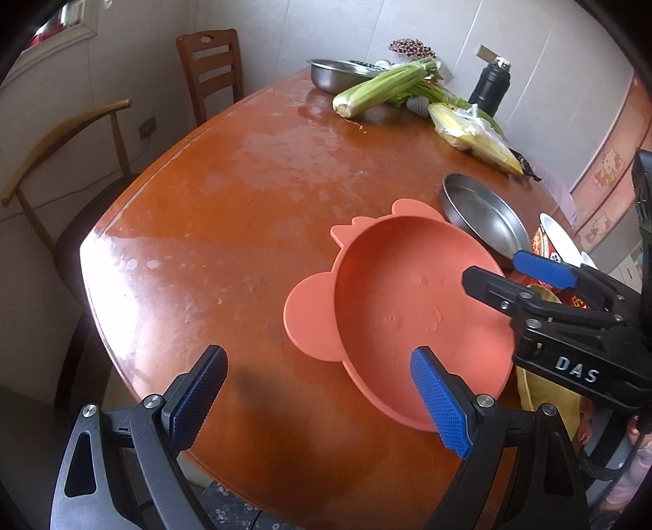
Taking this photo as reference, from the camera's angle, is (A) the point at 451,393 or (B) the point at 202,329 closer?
(A) the point at 451,393

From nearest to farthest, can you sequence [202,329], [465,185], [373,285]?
[202,329] < [373,285] < [465,185]

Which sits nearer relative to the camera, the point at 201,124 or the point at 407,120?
the point at 407,120

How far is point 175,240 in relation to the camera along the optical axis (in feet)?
0.517

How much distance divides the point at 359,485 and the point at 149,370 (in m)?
0.128

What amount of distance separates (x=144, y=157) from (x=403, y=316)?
3.969 feet

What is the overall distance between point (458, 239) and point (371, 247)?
0.265 ft

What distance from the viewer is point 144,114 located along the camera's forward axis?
724 mm

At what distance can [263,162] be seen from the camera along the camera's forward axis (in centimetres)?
23.2

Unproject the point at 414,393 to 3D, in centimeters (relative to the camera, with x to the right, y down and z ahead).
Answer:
(4.9, 6.9, 11.8)

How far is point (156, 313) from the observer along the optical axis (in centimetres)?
12.4

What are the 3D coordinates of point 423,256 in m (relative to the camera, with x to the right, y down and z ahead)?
(0.075, -0.007, 0.184)

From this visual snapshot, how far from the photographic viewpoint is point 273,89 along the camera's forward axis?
16.03 inches

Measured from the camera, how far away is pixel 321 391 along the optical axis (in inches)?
4.76

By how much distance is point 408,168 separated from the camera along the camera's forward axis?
29.0 cm

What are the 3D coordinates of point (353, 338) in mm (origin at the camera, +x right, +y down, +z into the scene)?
(14, 39, 128)

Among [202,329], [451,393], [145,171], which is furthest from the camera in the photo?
[145,171]

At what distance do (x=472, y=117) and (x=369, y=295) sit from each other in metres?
0.505

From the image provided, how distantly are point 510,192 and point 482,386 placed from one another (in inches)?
16.25

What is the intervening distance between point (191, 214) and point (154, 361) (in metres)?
0.115

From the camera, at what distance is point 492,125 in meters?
0.531

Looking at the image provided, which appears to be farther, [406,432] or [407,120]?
[407,120]

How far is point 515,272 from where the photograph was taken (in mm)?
220
